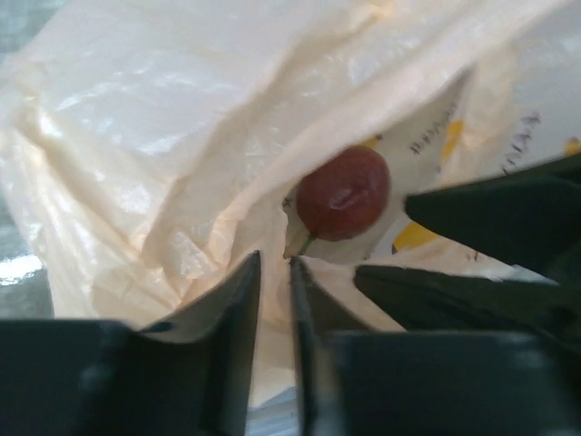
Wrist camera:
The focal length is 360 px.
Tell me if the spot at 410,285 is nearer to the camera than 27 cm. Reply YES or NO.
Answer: YES
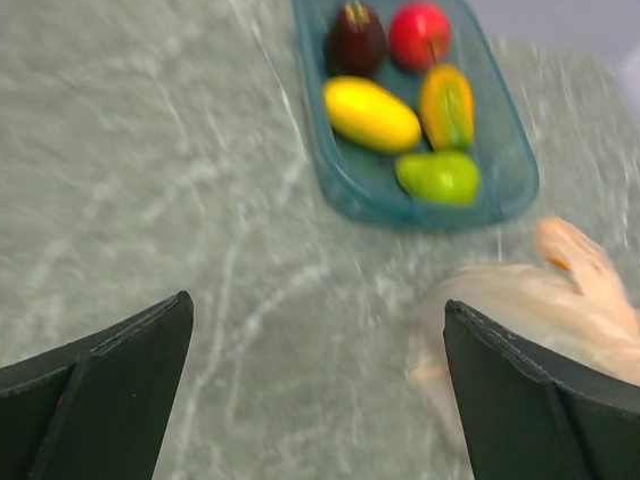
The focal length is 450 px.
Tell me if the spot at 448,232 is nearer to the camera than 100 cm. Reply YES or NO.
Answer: YES
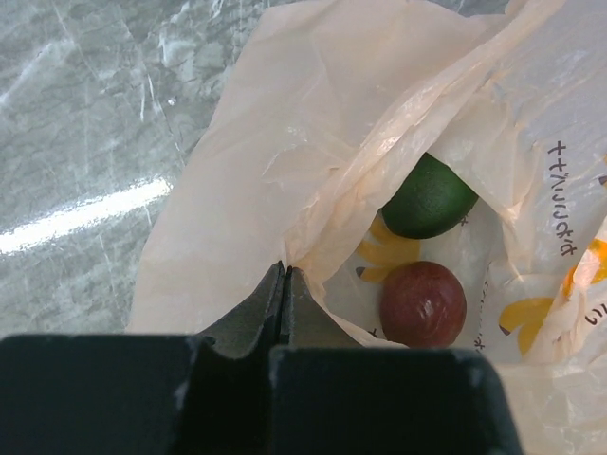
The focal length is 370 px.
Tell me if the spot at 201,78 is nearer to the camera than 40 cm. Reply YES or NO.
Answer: YES
